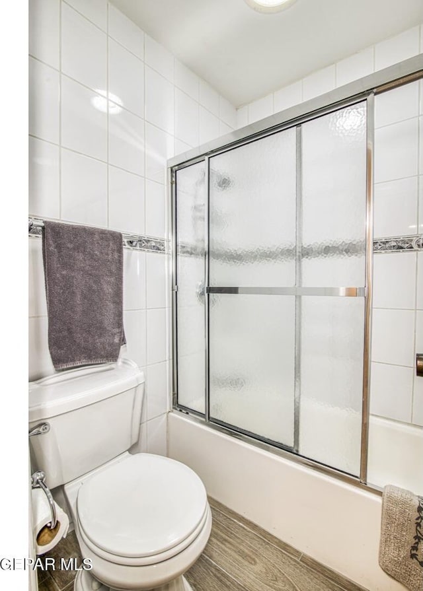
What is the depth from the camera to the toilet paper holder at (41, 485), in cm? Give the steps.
Opposite edges: (35, 472), (55, 526)
Actual size across the line of sight ≈ 15.4 cm
Size in pixels = √((55 - 35)² + (526 - 472)²) = 58 px
Focal length ≈ 290 px
Distance from the camera = focal length · actual size / size in pixels = 290 · 15.4 / 58 = 77.0 cm
